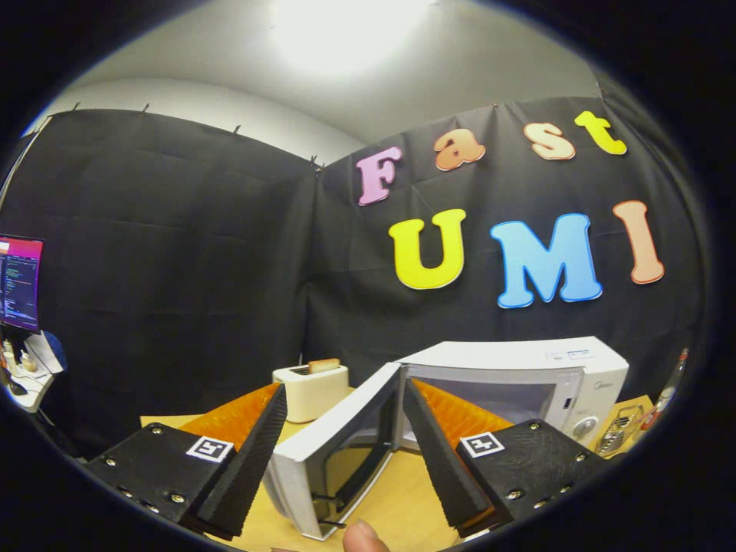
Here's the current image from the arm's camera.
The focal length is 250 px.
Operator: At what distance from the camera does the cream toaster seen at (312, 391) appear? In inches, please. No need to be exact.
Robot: 22 inches.
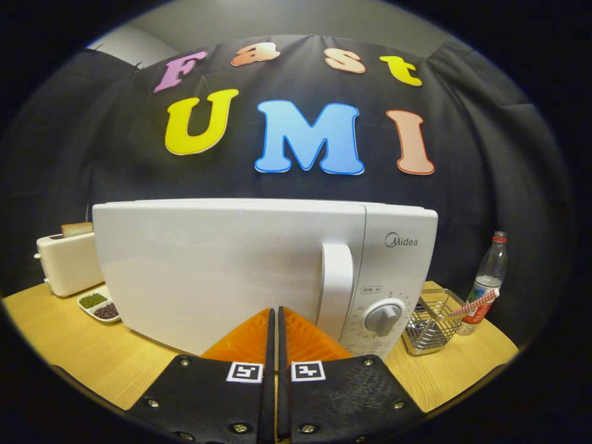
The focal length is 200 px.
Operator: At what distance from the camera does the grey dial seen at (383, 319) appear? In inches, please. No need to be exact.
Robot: 6 inches.
